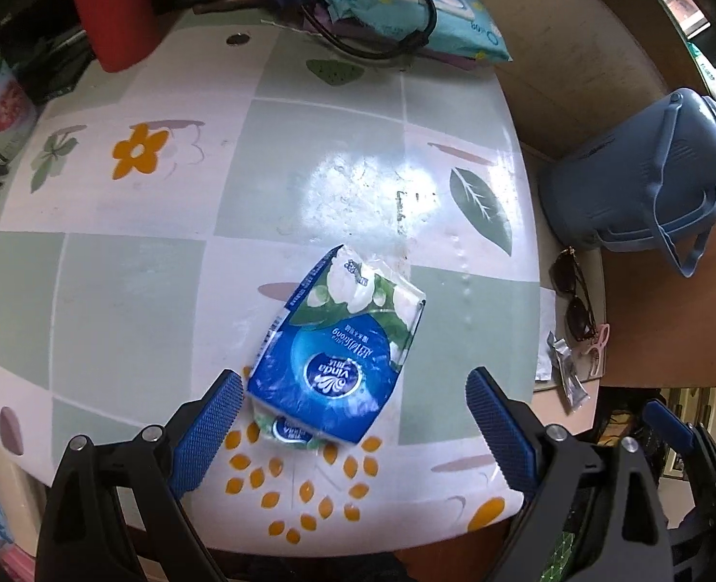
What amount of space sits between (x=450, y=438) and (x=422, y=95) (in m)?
0.227

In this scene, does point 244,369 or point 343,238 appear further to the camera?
point 343,238

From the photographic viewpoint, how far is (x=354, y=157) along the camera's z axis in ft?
0.514

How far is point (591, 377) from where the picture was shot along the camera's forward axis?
36.9 cm

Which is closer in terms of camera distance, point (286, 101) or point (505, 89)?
point (286, 101)

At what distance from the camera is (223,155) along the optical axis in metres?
0.139

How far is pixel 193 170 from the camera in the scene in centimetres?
13.3

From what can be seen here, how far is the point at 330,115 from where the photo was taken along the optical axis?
0.520 ft

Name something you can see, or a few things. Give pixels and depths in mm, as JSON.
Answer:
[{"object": "flowered tablecloth", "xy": [115, 285], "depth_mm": 114}]

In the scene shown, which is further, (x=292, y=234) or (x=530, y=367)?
(x=530, y=367)

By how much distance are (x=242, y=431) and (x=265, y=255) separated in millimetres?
84

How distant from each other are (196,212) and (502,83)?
43.7cm

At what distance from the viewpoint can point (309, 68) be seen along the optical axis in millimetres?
162

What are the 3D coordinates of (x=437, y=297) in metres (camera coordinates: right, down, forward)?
(0.042, 0.003, 0.154)

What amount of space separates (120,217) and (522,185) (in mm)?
259

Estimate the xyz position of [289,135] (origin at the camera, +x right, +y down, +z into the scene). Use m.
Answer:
(-0.039, -0.089, 0.150)

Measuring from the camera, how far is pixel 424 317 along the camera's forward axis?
0.494 ft

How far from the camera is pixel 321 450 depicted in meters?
0.126
